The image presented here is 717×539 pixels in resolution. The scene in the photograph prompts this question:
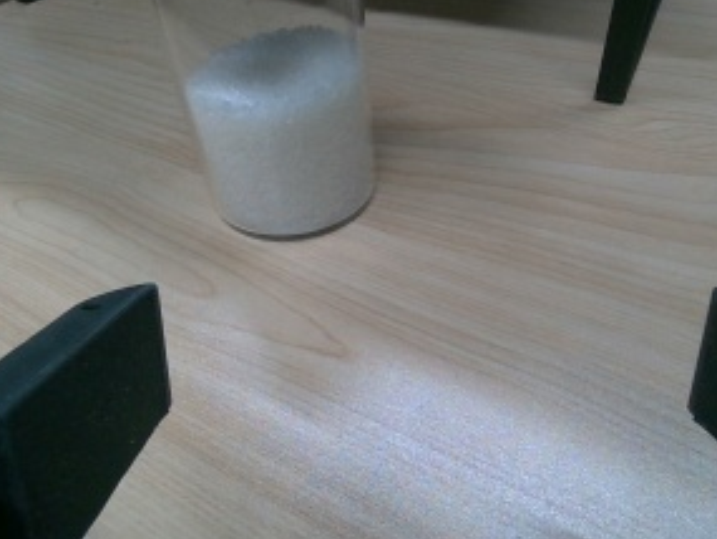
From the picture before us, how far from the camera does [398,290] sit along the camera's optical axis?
16.5 cm

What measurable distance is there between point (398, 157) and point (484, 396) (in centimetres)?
10.8

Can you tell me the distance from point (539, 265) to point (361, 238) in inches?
2.28

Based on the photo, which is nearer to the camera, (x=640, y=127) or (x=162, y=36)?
(x=162, y=36)

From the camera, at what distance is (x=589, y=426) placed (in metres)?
0.130

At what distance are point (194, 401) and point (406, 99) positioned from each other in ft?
0.532

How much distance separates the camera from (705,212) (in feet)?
0.585

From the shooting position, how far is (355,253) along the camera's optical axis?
6.99 inches

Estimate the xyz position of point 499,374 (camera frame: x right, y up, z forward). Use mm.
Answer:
(37, -27, 142)

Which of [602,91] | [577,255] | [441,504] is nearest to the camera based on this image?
[441,504]

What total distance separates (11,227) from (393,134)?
14.7cm

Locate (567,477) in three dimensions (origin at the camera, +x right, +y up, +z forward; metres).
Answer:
(0.047, -0.047, 0.122)

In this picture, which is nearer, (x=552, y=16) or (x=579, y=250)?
(x=579, y=250)

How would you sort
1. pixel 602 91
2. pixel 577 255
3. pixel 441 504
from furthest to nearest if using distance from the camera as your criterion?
pixel 602 91 > pixel 577 255 > pixel 441 504

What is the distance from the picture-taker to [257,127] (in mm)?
155

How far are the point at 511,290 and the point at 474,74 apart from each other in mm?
137

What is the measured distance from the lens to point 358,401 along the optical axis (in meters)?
0.140

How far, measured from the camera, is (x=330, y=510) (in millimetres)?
121

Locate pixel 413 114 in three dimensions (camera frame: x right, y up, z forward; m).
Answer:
(0.024, 0.067, 0.234)

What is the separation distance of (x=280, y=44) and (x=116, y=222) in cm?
9.6

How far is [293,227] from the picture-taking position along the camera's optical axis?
7.06 inches

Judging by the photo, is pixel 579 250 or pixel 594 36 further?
pixel 594 36

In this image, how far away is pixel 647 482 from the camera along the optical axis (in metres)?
0.119
